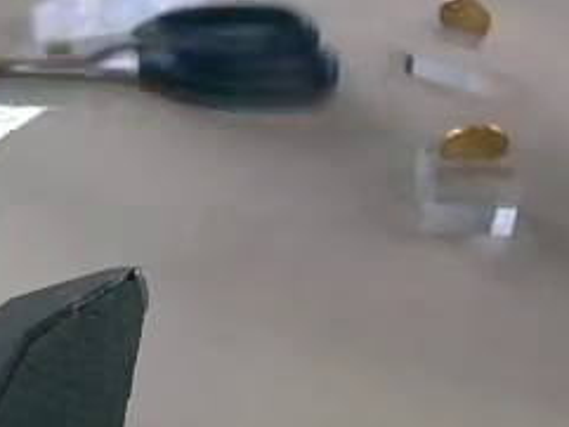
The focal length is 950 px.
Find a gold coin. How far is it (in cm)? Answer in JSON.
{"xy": [473, 142], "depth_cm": 30.3}
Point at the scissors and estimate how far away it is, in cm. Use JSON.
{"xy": [223, 55], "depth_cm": 35.4}
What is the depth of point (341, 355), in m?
0.247
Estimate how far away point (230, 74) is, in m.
0.353
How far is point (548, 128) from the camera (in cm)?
37.4
